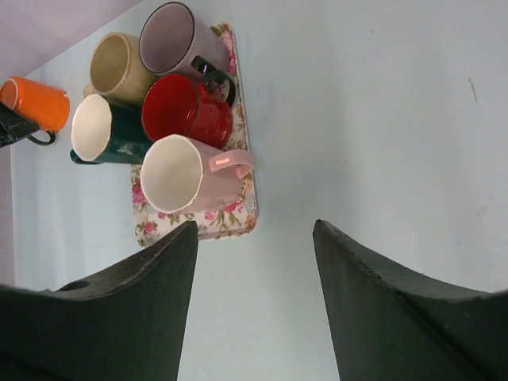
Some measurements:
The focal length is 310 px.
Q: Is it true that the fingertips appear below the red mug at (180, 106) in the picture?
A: Yep.
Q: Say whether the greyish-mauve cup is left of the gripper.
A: yep
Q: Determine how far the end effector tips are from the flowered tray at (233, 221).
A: I'd put it at 0.268 m.
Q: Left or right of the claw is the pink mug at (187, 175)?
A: Left, as far as I can tell.
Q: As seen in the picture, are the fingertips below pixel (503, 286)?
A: Nope.
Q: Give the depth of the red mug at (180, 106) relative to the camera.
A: Estimated at 0.426 m.
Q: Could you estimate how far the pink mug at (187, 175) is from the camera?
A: The pink mug at (187, 175) sits about 0.384 m away.
